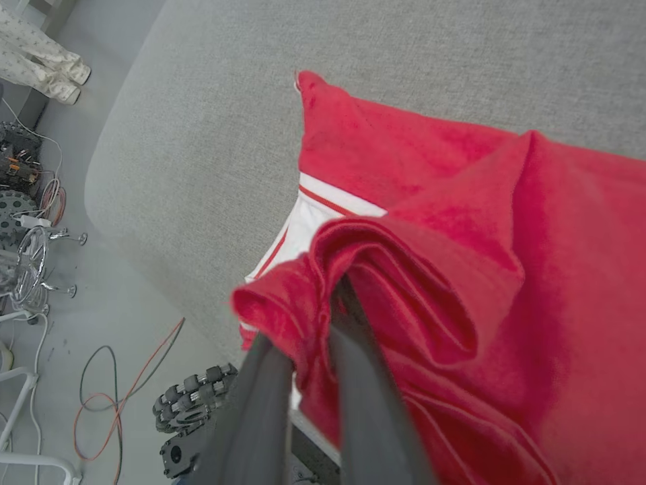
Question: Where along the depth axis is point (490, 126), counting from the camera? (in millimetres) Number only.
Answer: 167

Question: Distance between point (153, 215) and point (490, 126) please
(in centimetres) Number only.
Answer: 30.7

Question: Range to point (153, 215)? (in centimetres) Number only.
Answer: 33.0

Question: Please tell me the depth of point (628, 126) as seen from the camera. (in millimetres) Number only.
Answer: 140

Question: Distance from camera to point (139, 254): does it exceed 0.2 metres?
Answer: Yep.

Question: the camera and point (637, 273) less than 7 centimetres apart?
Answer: Nope.

